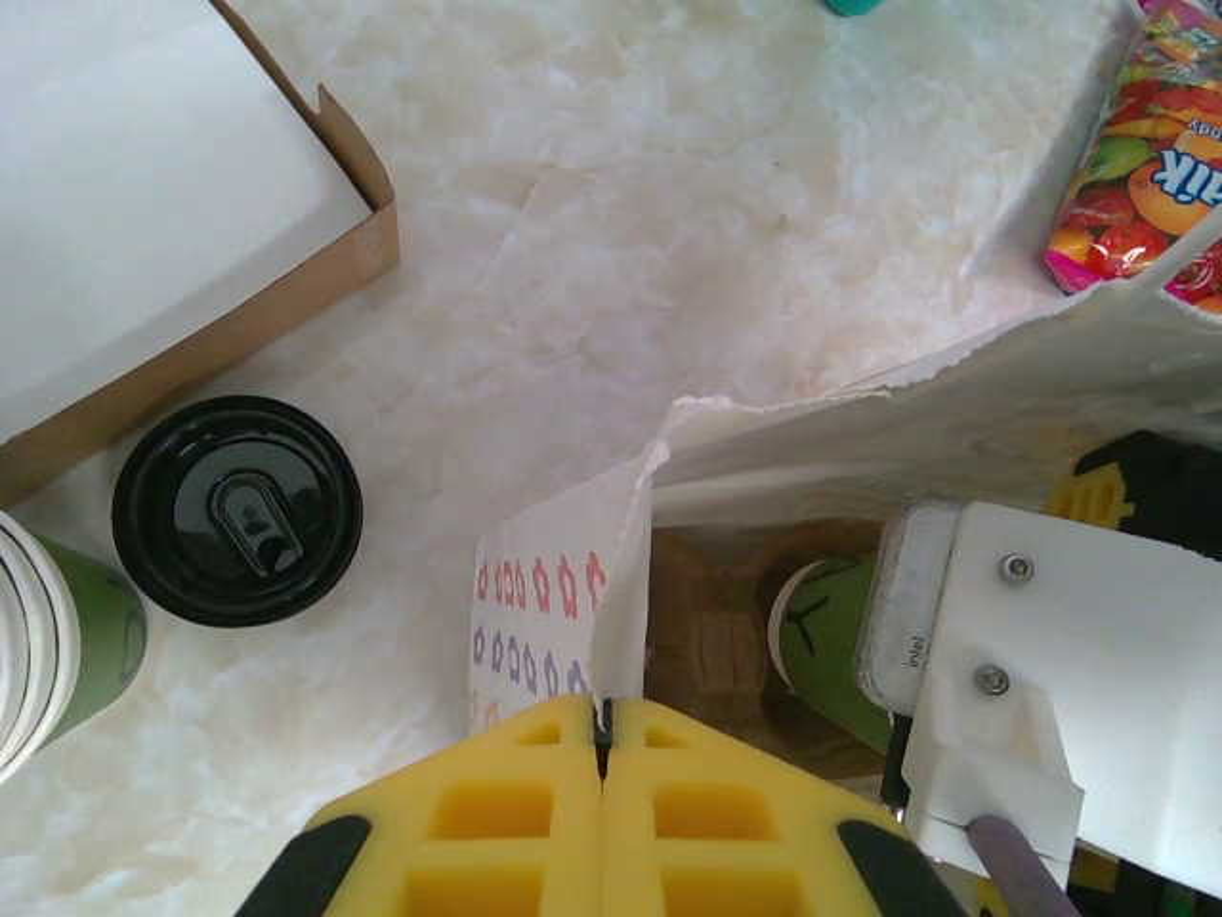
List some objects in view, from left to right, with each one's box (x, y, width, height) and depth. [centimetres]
- cardboard box: [0, 0, 399, 506], 27.6 cm
- green paper cup: [0, 512, 147, 269], 21.3 cm
- black plastic cup lid: [111, 395, 252, 232], 30.4 cm
- cardboard box: [643, 520, 239, 259], 32.8 cm
- red candy bag: [1046, 0, 176, 313], 41.3 cm

